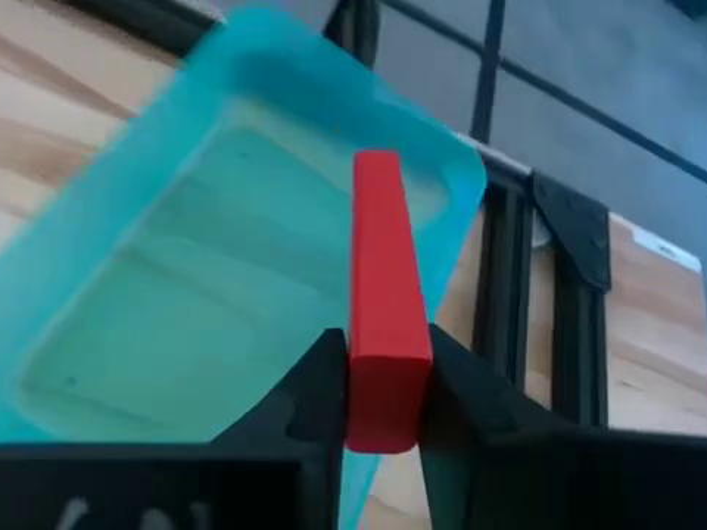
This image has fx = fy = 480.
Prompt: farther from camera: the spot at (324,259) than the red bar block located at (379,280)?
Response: yes

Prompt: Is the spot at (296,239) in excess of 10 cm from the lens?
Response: yes

